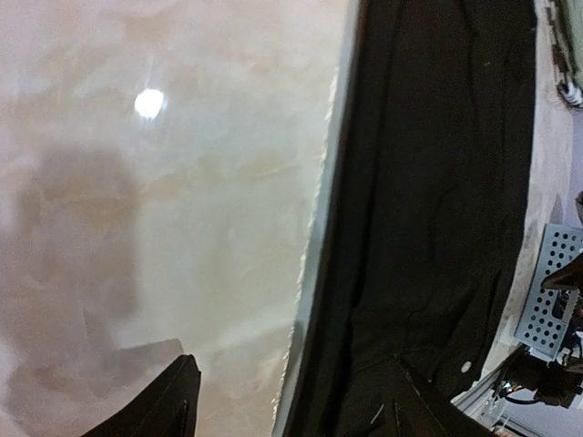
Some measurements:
[INFO] the garment @ (437,182) left/right from fingers (mm): right 81
[INFO] the garment @ (437,182) up/down offset (gripper frame) (mm): up 37
[INFO] end effector to the garment @ (437,182) axial (mm): 88
